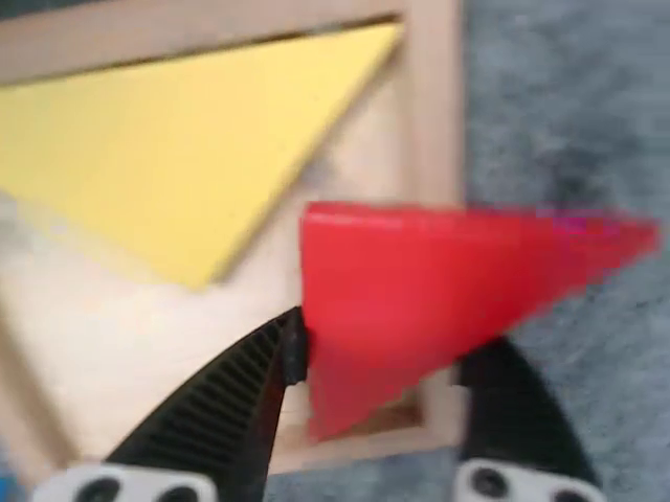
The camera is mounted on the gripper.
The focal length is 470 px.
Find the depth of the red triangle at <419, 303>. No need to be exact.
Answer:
Approximately 4 inches.
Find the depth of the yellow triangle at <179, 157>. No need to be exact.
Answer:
Approximately 4 inches.
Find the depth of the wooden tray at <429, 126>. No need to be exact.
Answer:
Approximately 4 inches.
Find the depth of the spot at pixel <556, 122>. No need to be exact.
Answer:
Approximately 4 inches.
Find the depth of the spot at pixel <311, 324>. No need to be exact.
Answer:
Approximately 5 inches.
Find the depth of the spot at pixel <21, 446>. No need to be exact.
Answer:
Approximately 5 inches.
